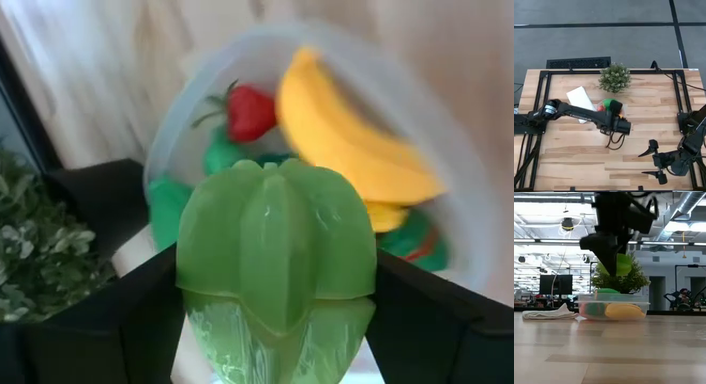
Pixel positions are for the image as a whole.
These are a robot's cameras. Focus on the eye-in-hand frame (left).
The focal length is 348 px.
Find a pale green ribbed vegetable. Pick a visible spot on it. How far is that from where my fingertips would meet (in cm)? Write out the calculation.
Where the fingertips would meet: at (265, 256), depth: about 11.0 cm
Pale green ribbed vegetable: at (276, 256), depth: about 8.2 cm
Ahead = object depth - fingertip depth = 8.2 - 11.0 = -2.8 cm
Right of the fingertips: about 0.0 cm
Down from the fingertips: about -0.5 cm
Total distance = sqrt(ahead^2 + right^2 + down^2) = sqrt((-2.8)^2 + 0.0^2 + (-0.5)^2) = 2.8 cm
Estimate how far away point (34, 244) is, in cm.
18.4
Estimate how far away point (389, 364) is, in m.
0.081
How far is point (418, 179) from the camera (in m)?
0.153
